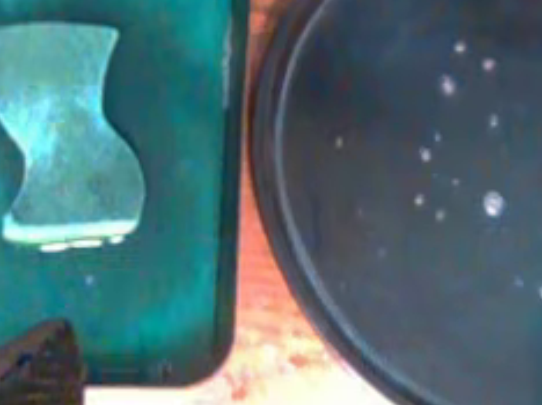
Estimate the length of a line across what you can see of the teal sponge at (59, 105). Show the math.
Physical span: about 12.0 cm
Edge pixels: (49, 22), (78, 247)
Span in the image = sqrt((78 - 49)^2 + (247 - 22)^2) = 227 px
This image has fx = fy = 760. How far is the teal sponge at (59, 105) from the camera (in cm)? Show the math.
Depth = focal length * physical span / span in the image = 760 * 12.0 / 227 = 40.2 cm
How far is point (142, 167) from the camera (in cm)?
41.6
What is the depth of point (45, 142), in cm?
38.4
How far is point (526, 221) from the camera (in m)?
0.461
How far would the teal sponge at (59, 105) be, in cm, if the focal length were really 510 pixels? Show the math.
Depth = focal length * physical span / span in the image = 510 * 12.0 / 227 = 27.0 cm
